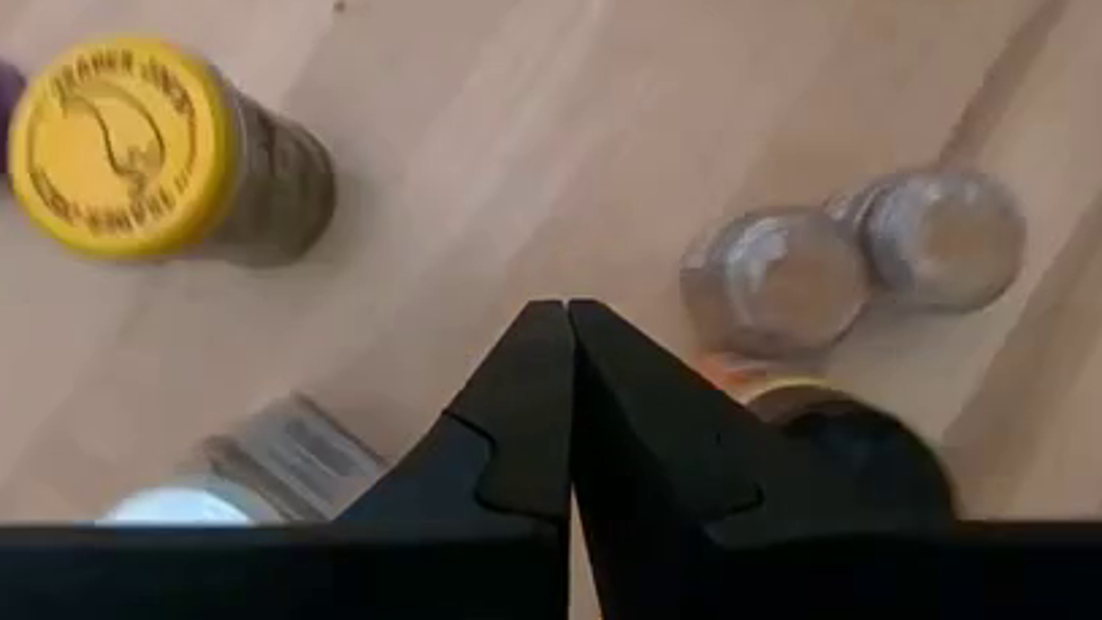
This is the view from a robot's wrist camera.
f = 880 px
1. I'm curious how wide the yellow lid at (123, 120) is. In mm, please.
The width across the yellow lid at (123, 120) works out to 47 mm.
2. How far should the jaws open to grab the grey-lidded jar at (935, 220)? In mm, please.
The width of the grey-lidded jar at (935, 220) is 39 mm.
